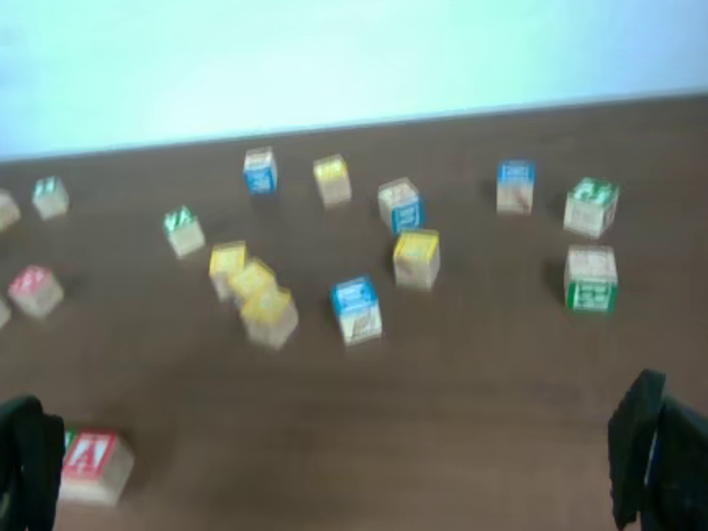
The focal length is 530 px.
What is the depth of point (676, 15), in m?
0.537
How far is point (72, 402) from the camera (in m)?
0.412
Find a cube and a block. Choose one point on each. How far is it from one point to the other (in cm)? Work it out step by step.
Cube: pixel (595, 194), depth: about 43.1 cm
Block: pixel (354, 300), depth: about 39.3 cm
Offset across the image: about 21.6 cm
Depth offset = 43.1 - 39.3 = 3.8 cm
Total distance = sqrt(offset across the image^2 + depth offset^2) = sqrt(21.6^2 + 3.8^2) = 21.9 cm
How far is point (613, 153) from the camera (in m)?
0.521
